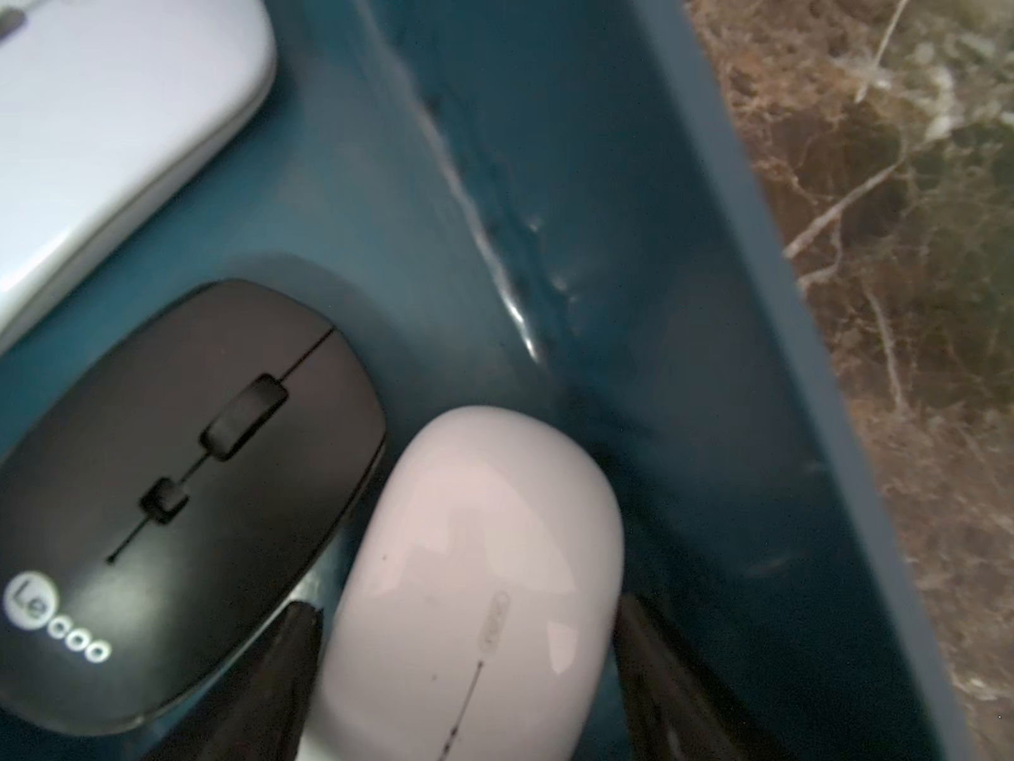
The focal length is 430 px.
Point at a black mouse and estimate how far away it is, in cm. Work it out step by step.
Position in the image: (155, 516)
Opposite edges: (50, 409), (273, 612)
Size in the image = sqrt((273 - 50)**2 + (612 - 409)**2) = 302 px
Real size ~ 5.5 cm
Distance from the camera = focal length * real size / size in the image = 430 * 5.5 / 302 = 7.8 cm
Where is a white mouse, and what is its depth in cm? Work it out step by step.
Position in the image: (468, 645)
Opposite edges: (352, 568), (609, 641)
Size in the image = sqrt((609 - 352)**2 + (641 - 568)**2) = 267 px
Real size ~ 4.9 cm
Distance from the camera = focal length * real size / size in the image = 430 * 4.9 / 267 = 7.9 cm
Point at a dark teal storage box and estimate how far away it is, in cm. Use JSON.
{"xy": [425, 160], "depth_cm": 11.0}
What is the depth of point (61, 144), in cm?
8.0
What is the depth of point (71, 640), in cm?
7.8
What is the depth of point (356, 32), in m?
0.105
